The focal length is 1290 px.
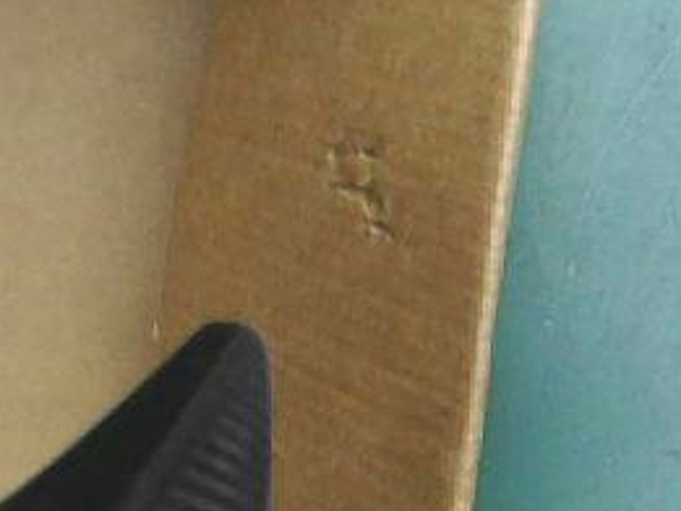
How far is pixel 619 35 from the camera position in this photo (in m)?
0.365

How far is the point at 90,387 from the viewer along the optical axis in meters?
0.360

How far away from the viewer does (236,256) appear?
30.6 cm

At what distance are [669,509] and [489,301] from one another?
0.465 feet

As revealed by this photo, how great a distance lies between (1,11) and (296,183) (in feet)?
0.417

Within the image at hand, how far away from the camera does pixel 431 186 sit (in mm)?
251

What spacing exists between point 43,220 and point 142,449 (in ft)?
0.896

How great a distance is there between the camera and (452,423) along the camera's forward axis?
248 mm

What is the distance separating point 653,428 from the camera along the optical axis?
35.7 centimetres

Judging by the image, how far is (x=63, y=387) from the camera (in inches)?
14.19

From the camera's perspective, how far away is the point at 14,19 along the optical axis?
0.366 metres

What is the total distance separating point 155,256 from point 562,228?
11.2 centimetres

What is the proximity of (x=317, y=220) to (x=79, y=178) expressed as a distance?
105 millimetres

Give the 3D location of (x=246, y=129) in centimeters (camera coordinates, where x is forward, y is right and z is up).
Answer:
(30.5, -2.2, 3.0)

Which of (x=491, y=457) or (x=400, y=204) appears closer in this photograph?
(x=400, y=204)

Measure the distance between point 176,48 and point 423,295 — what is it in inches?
5.51

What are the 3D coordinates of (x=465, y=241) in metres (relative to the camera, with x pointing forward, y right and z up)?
(0.244, 0.023, 0.003)

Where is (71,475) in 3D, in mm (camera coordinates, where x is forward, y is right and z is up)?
(96, -18, -15)

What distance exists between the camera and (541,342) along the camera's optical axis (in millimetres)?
361

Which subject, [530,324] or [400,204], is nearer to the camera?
[400,204]
